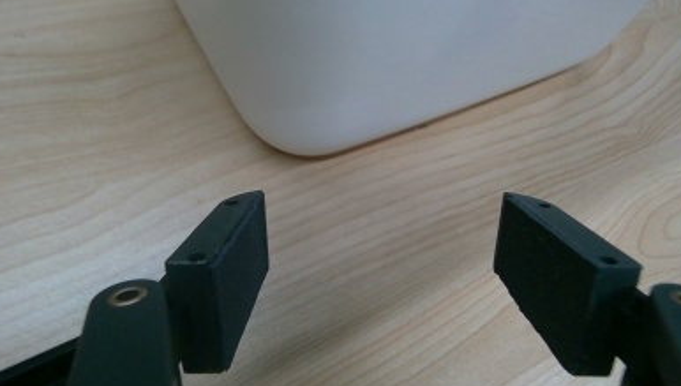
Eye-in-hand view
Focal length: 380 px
Depth to point (318,59), please. (Unit: centimeters)
Answer: 12.2
Check whether the distance from the camera to point (572,335) is below 3 cm. Return a boolean.
Answer: false
Give me the range from the camera to point (156,122). (Unit: centimeters)
Answer: 17.8
